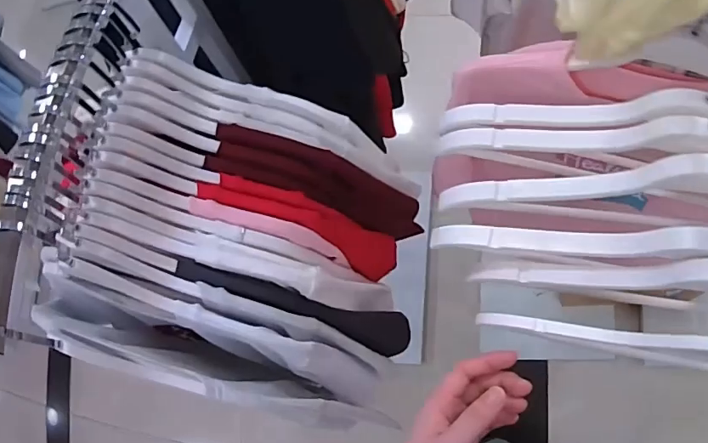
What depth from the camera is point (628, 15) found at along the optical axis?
1.209 feet

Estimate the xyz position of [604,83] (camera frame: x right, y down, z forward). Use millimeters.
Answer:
(260, -150, 495)

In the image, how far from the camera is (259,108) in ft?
1.831

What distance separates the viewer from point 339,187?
0.593m

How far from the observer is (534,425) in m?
1.394

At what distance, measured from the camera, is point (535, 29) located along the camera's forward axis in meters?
0.668

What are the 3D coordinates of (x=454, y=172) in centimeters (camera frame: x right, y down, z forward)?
(14.7, -7.2, 75.5)

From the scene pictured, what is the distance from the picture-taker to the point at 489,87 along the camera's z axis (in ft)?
1.815

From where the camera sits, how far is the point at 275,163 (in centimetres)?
55.2

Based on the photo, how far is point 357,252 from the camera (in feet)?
2.114

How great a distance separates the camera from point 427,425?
1.281 feet
